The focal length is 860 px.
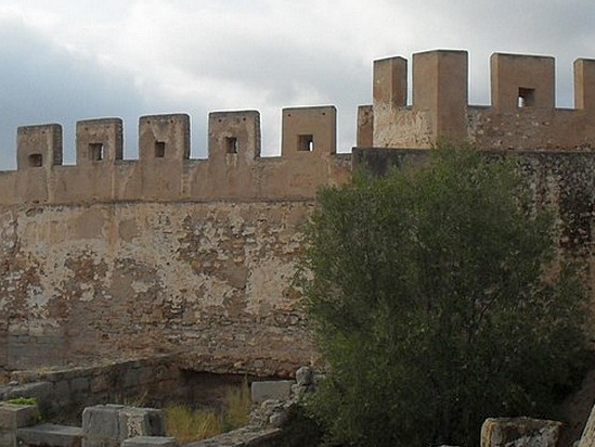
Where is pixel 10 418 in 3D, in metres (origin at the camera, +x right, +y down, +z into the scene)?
(-3.19, 2.16, 9.57)

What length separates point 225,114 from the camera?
15550 millimetres

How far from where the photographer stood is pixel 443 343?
9.45 metres

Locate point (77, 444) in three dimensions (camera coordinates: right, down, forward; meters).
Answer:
(-2.35, 2.35, 9.22)

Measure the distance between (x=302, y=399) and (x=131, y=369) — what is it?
3826 mm

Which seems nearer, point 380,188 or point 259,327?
point 380,188

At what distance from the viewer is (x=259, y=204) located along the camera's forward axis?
14610mm

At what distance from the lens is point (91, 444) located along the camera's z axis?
910cm

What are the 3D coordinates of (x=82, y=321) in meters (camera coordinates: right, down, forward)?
(-4.06, 1.86, 16.30)

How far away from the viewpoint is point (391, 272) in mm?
9777

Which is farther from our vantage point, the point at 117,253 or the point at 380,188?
the point at 117,253

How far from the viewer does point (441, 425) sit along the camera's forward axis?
31.6 ft

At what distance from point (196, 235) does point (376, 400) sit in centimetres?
673

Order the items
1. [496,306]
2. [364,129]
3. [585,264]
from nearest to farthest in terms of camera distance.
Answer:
[496,306], [585,264], [364,129]

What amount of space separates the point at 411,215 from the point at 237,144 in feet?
20.7

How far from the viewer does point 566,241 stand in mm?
12820

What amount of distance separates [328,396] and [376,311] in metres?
1.13

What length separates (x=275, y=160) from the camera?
49.7ft

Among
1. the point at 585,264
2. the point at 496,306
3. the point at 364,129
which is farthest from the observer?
the point at 364,129

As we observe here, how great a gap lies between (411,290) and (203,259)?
20.3 feet

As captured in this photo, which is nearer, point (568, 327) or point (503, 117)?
point (568, 327)

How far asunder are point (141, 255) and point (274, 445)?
6.32 metres

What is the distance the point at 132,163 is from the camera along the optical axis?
16.4 meters
